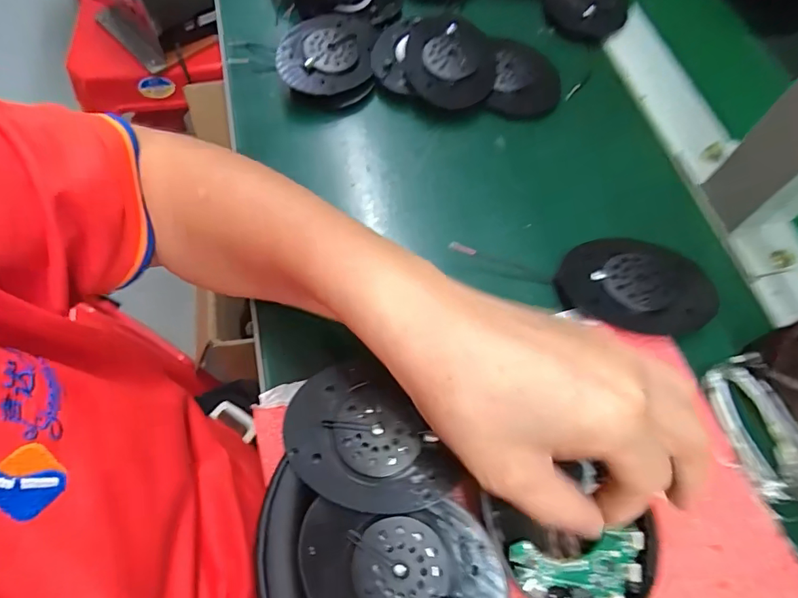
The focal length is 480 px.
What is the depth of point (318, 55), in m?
0.353
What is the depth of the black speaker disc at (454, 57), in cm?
35.5
